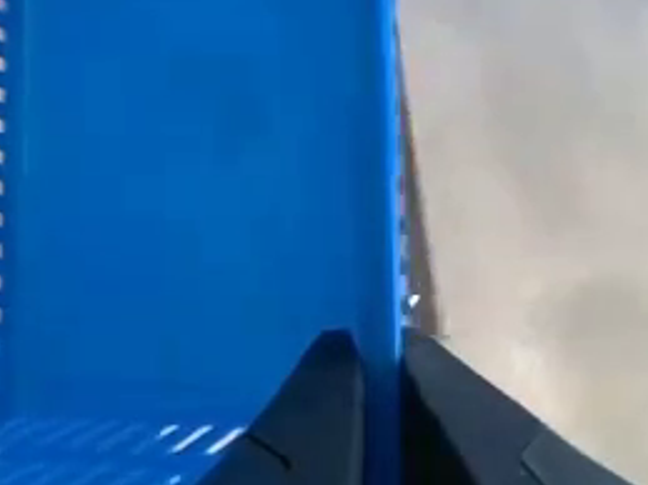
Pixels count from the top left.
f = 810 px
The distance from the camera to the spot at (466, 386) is 88 mm.
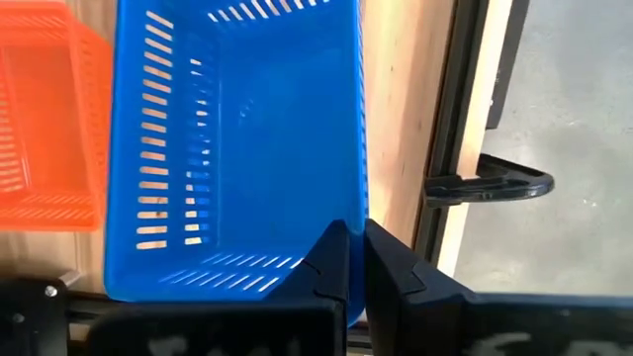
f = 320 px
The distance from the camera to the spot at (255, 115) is 179 mm.
